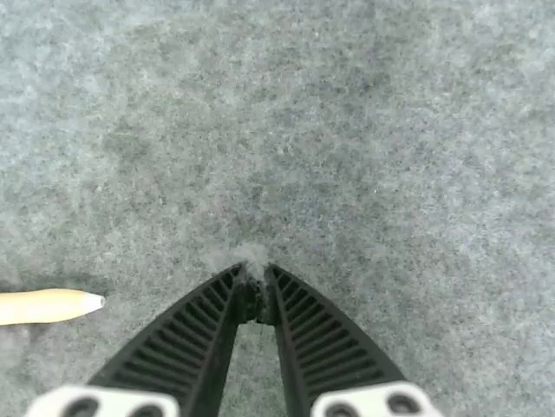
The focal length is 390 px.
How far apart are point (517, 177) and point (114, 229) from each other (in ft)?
0.482

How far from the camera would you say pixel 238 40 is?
0.503ft

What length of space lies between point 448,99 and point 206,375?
12.6 cm

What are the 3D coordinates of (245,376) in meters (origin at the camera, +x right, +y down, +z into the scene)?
(-0.014, 0.057, 0.133)

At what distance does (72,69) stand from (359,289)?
0.452 ft

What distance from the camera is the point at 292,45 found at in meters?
0.153

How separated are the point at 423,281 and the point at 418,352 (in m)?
0.024

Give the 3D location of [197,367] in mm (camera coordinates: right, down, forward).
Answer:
(-20, 35, 87)

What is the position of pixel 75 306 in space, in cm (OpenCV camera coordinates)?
(-7.1, 3.3, 13.2)

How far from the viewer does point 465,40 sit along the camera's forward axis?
0.494 ft

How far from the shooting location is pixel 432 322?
0.135 meters

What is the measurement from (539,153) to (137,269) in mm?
152

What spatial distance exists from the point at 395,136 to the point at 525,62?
0.191ft

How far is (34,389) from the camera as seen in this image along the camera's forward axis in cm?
13.4

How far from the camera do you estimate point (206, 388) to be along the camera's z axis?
0.281 ft

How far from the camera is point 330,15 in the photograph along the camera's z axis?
15.4 cm

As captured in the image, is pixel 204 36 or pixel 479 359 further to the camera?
pixel 204 36

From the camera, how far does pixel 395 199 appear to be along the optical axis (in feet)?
0.464

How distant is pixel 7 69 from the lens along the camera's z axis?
0.505ft

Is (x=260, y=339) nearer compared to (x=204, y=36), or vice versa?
(x=260, y=339)
